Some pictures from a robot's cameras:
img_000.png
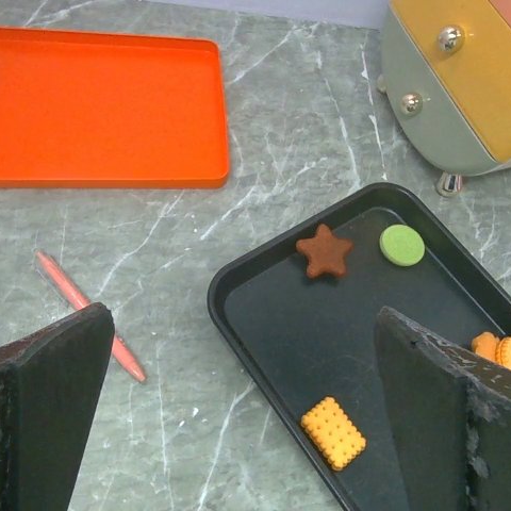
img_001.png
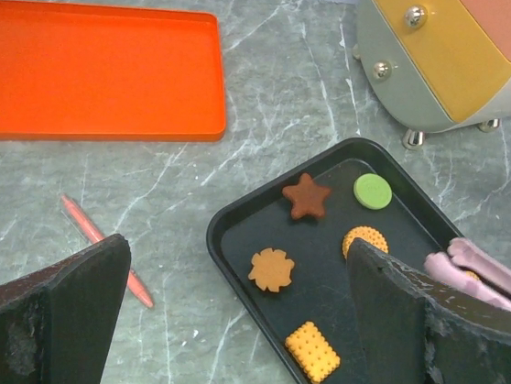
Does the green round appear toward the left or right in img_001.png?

Right

